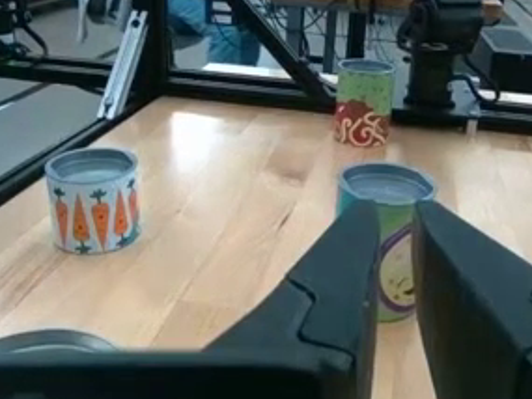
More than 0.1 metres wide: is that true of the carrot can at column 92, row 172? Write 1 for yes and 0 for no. 0
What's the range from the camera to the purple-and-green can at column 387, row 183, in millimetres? Close to 391 millimetres.
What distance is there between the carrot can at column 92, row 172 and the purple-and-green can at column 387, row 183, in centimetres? I'd say 21.9 centimetres.
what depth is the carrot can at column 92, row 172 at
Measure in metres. That's 0.444 metres.
